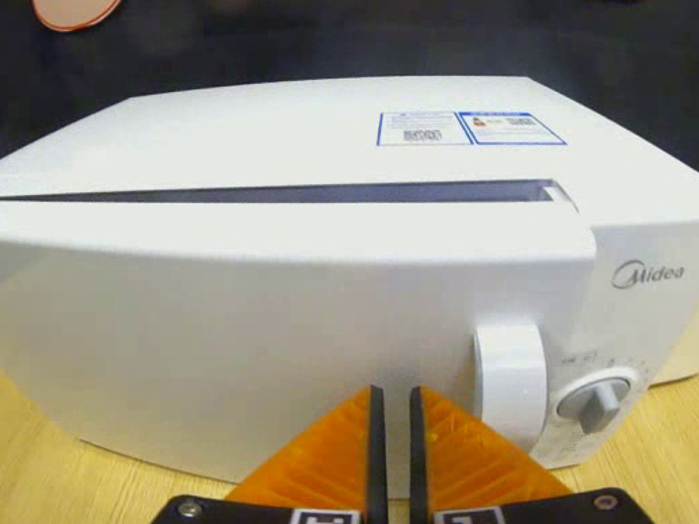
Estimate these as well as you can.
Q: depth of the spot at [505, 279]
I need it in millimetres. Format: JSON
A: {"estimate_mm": 127}
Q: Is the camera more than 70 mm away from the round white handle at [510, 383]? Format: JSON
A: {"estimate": true}
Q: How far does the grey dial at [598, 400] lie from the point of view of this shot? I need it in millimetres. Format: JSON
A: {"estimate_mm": 171}
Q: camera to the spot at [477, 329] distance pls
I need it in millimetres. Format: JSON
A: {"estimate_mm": 140}
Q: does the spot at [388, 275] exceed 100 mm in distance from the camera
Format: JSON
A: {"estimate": true}
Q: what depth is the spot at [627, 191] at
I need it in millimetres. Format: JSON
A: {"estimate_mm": 133}
